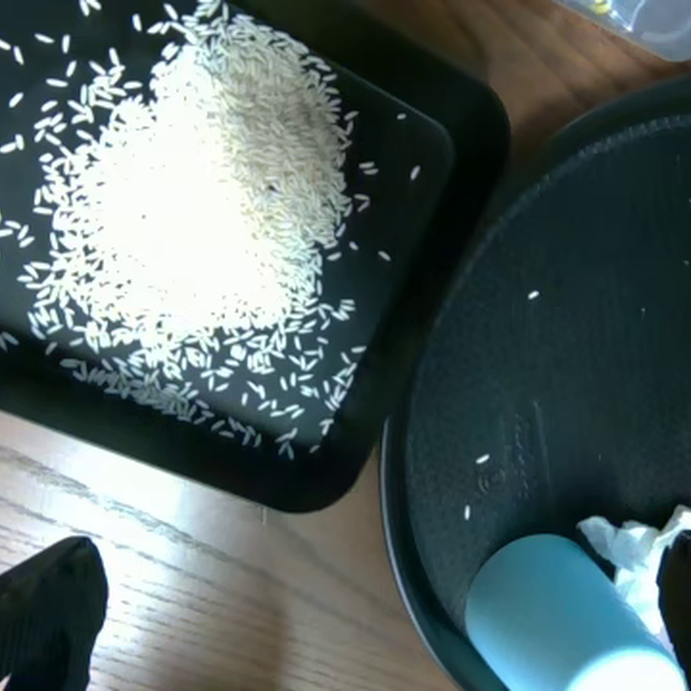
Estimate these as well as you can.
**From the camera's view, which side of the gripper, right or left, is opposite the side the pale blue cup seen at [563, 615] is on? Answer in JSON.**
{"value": "left"}

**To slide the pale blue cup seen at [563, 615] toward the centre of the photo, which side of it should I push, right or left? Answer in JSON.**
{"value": "right"}

